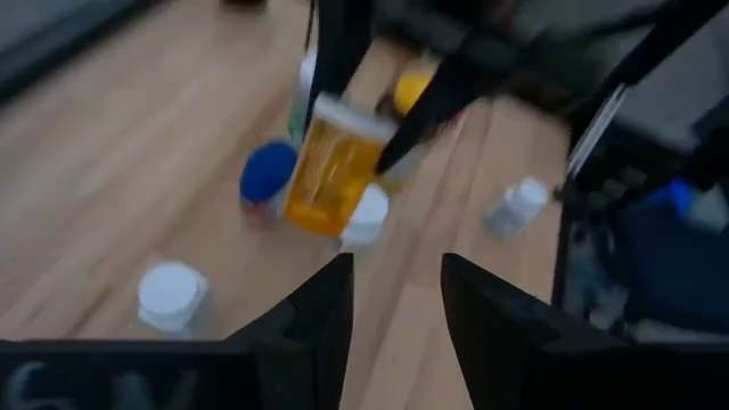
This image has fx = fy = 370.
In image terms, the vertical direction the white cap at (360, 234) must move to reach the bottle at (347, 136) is up.
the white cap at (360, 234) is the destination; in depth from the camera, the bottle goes farther
